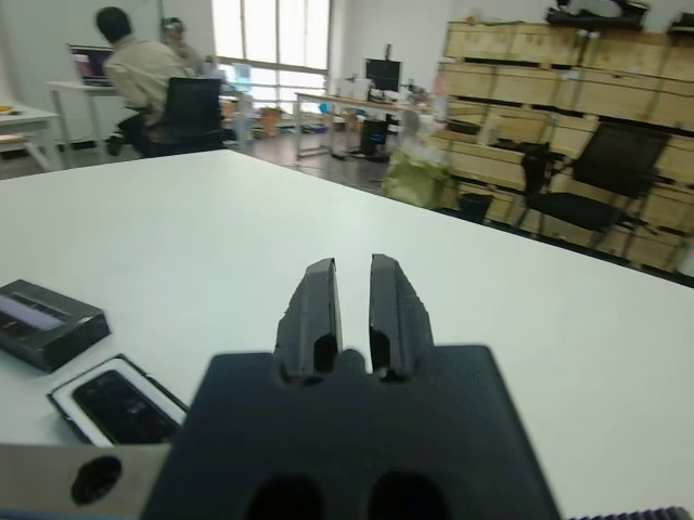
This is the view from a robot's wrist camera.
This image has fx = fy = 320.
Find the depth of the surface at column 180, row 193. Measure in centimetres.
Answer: About 60.7 centimetres.
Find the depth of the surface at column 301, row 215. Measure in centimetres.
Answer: About 57.6 centimetres.
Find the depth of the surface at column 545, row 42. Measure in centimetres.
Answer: About 230.3 centimetres.
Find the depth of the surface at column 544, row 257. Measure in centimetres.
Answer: About 51.9 centimetres.
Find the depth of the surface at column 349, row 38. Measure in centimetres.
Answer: About 449.4 centimetres.
